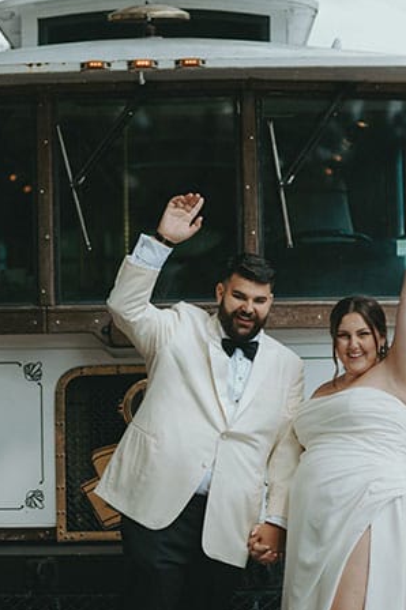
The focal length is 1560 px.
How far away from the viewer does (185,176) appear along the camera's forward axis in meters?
7.03

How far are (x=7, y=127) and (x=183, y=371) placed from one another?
1736 mm

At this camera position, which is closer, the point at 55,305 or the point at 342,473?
the point at 342,473

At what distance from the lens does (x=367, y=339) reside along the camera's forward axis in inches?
232

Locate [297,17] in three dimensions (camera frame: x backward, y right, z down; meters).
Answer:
(-8.41, 0.51, -1.56)

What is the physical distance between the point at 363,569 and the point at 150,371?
1098 millimetres

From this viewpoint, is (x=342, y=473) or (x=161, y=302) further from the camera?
(x=161, y=302)

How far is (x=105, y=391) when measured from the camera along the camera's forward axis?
22.6 feet

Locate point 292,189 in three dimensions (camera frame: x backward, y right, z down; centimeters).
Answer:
(-697, 40, -52)

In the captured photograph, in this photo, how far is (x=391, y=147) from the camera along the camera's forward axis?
7.08 metres

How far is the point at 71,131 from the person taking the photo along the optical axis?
6990 mm

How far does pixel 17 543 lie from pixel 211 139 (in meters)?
1.99

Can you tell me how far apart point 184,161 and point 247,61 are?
60 cm

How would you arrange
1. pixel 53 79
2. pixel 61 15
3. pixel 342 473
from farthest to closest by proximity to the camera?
pixel 61 15 > pixel 53 79 > pixel 342 473

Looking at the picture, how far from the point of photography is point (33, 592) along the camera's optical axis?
6644mm

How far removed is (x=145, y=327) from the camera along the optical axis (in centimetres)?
591

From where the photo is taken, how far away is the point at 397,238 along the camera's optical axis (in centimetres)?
709

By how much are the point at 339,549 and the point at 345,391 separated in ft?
1.90

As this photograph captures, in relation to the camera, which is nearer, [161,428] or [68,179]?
[161,428]

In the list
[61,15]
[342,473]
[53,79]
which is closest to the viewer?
[342,473]

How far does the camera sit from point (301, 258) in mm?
6968

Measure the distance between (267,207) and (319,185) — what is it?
264mm

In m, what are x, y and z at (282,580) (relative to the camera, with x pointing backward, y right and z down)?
(-6.43, 0.33, 1.13)
